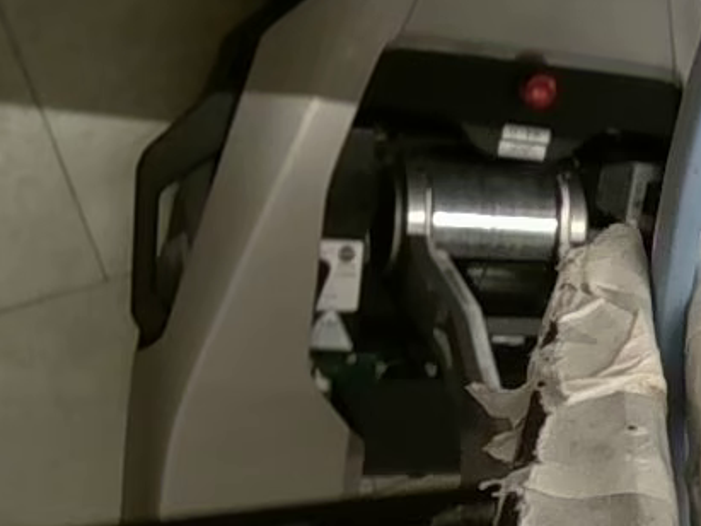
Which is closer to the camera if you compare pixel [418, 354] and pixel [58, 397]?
pixel [418, 354]
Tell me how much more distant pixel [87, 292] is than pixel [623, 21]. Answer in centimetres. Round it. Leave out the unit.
24
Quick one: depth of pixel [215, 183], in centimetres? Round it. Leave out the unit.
88
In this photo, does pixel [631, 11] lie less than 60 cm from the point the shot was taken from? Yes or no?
No
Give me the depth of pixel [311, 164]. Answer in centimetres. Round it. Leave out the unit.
86
